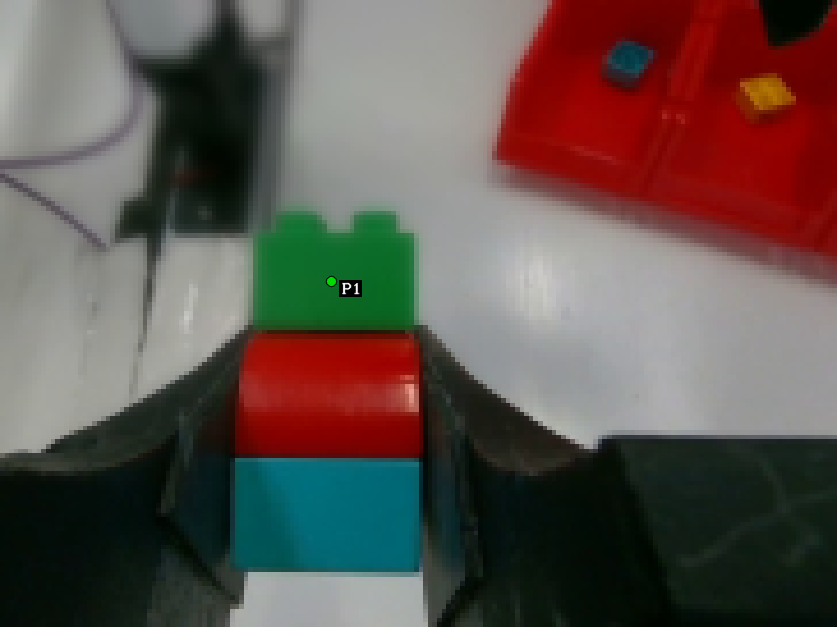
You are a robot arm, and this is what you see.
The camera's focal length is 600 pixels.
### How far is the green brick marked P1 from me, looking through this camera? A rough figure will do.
Estimated at 12cm.

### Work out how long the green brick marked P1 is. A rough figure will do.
3cm, roughly.

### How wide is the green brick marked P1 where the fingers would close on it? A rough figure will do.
Just about 2cm.

